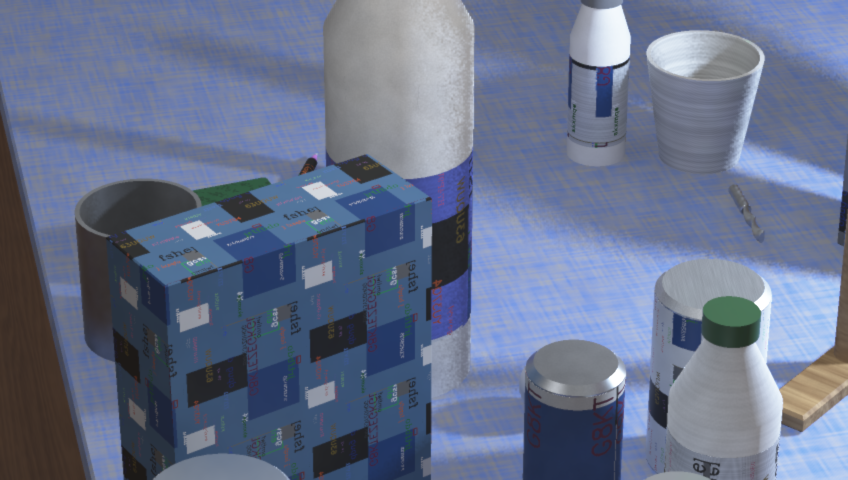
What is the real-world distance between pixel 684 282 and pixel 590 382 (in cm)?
13.7

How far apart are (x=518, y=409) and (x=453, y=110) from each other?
198 millimetres

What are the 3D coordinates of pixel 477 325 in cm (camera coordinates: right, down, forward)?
(3.4, 5.5, 159.8)

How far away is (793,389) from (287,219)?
382mm

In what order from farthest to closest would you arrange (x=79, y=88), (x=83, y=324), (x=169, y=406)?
(x=79, y=88), (x=83, y=324), (x=169, y=406)

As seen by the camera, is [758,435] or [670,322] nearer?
[758,435]

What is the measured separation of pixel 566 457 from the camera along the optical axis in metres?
1.310

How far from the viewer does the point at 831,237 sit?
1.697m

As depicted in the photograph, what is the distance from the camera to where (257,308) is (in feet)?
4.184

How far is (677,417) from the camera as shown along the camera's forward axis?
1.292 meters

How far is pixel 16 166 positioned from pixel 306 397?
0.555 meters

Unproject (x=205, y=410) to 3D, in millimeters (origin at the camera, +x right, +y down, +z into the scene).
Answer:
(-113, 88, 1284)

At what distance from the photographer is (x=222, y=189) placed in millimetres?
1673

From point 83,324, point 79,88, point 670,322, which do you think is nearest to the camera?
point 670,322

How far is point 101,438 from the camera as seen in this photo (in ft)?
4.876

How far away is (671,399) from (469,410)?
237 millimetres

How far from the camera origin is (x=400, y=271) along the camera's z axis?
4.341ft

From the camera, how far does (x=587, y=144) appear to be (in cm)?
177.9

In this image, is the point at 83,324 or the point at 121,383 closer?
the point at 121,383

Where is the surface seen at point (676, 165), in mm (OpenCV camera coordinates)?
(181, -53, 1780)

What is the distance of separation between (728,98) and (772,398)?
1.596 ft

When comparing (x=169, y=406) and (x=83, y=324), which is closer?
(x=169, y=406)

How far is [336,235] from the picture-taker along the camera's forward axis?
1.286 meters
